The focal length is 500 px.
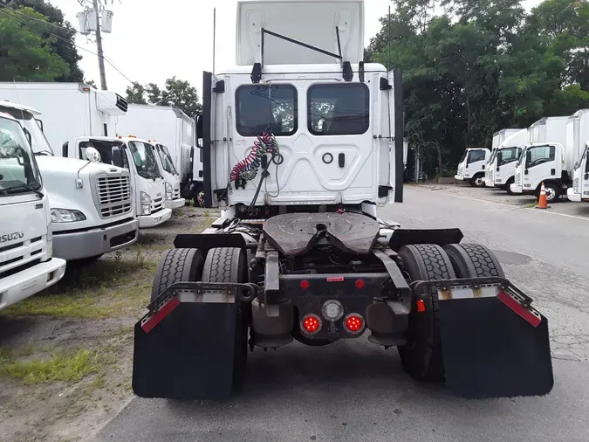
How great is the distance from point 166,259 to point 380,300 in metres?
1.63

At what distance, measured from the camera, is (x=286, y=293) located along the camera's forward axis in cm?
333

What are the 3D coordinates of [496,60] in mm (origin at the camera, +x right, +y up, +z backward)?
(12784, 10112, -31516)

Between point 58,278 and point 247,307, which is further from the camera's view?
point 58,278

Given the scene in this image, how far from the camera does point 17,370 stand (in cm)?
424

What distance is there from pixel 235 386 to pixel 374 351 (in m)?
1.49

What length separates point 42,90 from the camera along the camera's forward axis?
1117cm

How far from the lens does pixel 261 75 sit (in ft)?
17.4

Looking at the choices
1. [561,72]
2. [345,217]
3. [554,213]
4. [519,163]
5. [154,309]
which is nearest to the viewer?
[154,309]

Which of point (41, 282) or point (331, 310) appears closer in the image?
point (331, 310)

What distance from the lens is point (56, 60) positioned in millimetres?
24281

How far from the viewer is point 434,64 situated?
114ft

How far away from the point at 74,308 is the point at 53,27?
25309 millimetres

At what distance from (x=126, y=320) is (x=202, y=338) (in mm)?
2646

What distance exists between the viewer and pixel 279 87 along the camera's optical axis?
5.35m

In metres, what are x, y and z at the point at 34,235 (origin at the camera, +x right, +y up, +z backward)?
(-2.62, -0.15, -5.03)

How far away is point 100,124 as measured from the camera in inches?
460

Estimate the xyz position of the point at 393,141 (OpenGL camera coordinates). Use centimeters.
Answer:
(107, 86, -536)

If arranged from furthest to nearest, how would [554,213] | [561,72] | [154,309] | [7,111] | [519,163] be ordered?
[561,72] → [519,163] → [554,213] → [7,111] → [154,309]

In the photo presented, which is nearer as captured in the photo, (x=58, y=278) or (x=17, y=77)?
(x=58, y=278)

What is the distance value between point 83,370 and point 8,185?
197 centimetres

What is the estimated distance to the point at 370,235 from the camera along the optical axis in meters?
4.06

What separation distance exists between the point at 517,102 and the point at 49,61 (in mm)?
26621
